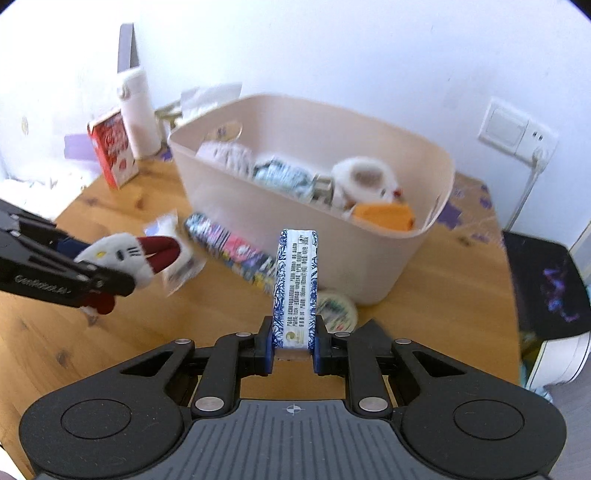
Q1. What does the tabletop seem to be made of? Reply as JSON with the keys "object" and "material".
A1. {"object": "tabletop", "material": "wood"}

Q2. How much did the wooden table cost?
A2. I can't tell what the table cost from a photo.

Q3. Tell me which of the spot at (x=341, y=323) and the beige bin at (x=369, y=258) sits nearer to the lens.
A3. beige bin at (x=369, y=258)

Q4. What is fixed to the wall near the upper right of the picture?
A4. It's a white light switch and power socket panel with a cable plugged into it.

